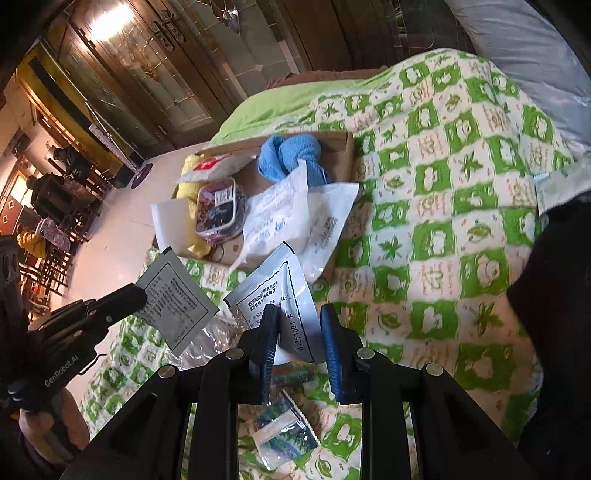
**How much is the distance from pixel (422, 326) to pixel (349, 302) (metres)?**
approx. 0.092 metres

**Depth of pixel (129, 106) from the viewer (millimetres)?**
approx. 1218 millimetres

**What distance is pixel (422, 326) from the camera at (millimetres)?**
approx. 188 millimetres

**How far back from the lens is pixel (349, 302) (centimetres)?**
approx. 25.9 centimetres

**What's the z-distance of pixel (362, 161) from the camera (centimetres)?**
approx. 31.6 centimetres

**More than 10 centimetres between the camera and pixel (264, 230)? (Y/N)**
Y

